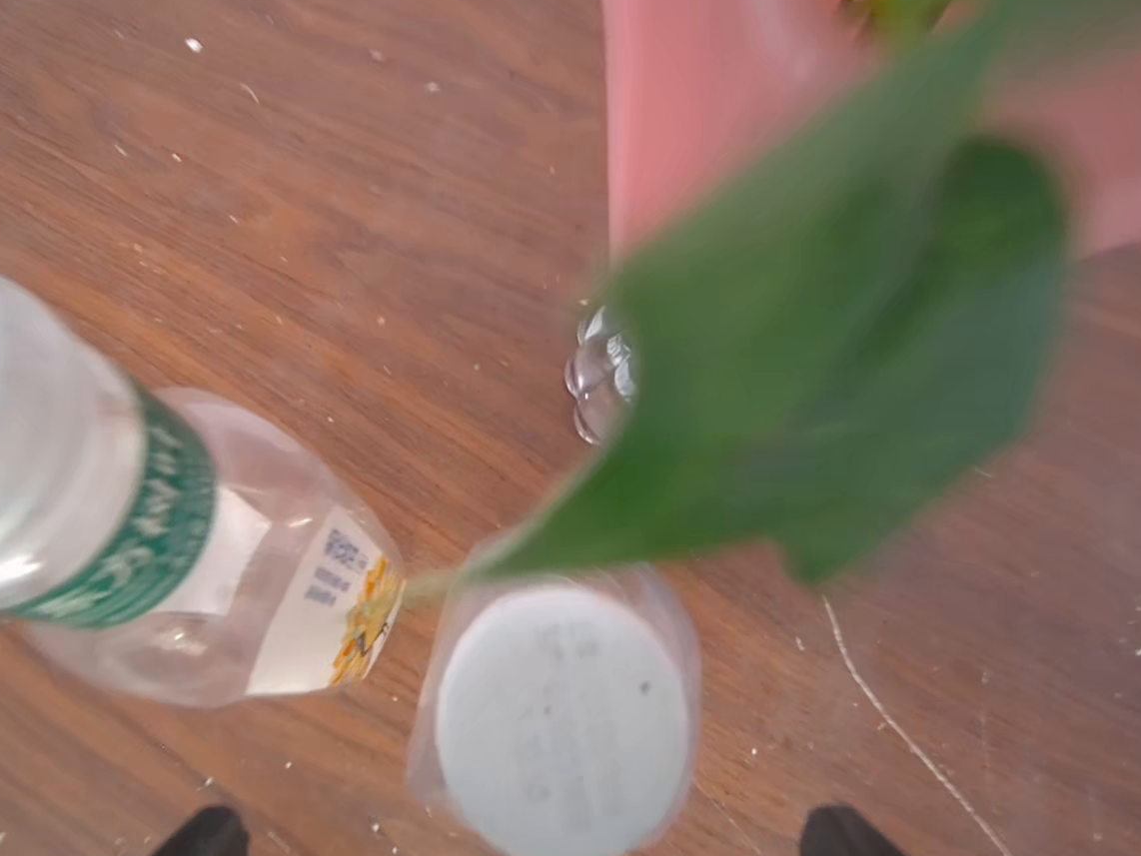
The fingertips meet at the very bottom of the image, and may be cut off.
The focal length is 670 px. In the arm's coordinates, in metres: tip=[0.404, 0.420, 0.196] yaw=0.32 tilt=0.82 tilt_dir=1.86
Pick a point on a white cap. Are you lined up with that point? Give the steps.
White cap: at (567, 724)
Spot straight below the gripper: (499, 832)
Error right in the image: about 0.011 m
Error up in the image: about 0.015 m
Image right, in the arm's axes = (cos(yaw), sin(yaw)) = (cos(0.32), sin(0.32)) = (0.949, 0.315)
Image up, in the arm's axes = (-sin(yaw), cos(yaw)) = (-0.315, 0.949)
Move = error right * image right + error up * image up = 0.011 * (0.949, 0.315) + 0.015 * (-0.315, 0.949) = (0.006, 0.018) m
Target = tip + move = (0.404, 0.420) + (0.006, 0.018) = (0.410, 0.438) m
Distance to move = sqrt(0.006^2 + 0.018^2) = 0.019 m
Lined up (within 0.02 m)? 0.019 < 0.02, so yes
